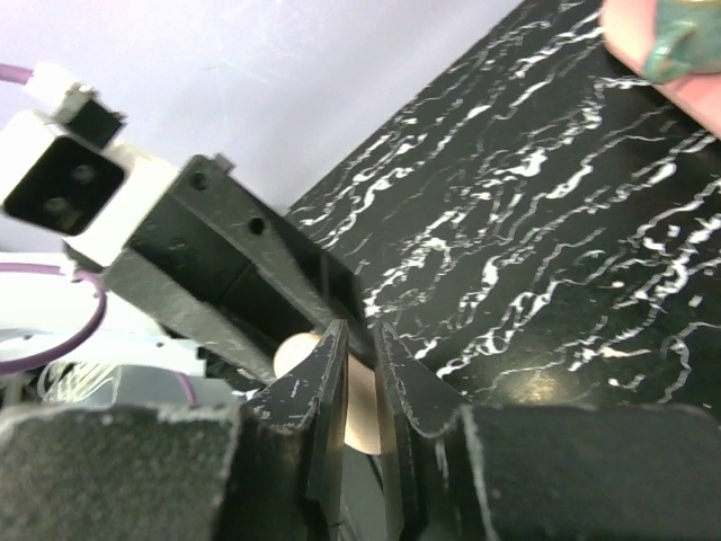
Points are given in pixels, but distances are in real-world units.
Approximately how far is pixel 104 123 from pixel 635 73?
1.727 ft

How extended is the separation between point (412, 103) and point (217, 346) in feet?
1.848

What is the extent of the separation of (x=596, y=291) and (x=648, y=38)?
0.902ft

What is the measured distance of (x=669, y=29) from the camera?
0.370 metres

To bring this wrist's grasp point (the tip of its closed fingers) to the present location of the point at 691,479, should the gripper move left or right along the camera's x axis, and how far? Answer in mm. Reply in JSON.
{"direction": "right", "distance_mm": 24}

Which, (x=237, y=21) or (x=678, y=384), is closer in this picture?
(x=678, y=384)

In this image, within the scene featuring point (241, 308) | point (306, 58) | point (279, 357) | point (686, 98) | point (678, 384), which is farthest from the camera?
point (306, 58)

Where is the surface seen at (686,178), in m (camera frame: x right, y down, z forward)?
(0.301, -0.090, 0.408)

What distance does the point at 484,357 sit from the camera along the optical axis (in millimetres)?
441

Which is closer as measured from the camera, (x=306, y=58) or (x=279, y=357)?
(x=279, y=357)

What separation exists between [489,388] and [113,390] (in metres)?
0.639

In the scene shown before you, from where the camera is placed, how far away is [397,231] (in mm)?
569

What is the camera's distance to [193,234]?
0.207 m

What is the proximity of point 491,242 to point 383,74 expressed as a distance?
13.25 inches

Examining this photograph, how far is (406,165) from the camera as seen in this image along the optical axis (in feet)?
1.994

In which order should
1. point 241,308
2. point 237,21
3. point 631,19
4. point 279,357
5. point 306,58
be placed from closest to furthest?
point 279,357 < point 241,308 < point 631,19 < point 237,21 < point 306,58

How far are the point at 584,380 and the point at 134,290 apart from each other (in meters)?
0.362

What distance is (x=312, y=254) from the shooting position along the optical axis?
220mm

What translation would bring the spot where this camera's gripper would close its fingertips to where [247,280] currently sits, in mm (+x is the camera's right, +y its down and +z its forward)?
(-57, -17, 70)

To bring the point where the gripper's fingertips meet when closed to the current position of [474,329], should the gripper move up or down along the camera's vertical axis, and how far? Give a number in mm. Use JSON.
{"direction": "down", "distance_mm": 37}

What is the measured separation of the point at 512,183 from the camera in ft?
1.665

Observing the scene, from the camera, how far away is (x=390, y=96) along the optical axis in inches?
26.52

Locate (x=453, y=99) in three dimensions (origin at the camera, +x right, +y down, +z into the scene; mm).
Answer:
(123, -244, 611)

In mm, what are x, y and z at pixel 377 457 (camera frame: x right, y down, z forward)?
(13, 188, 455)

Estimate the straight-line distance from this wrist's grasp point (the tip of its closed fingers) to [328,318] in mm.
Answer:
32

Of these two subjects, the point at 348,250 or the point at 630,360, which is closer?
the point at 630,360

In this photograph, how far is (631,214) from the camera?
0.421 metres
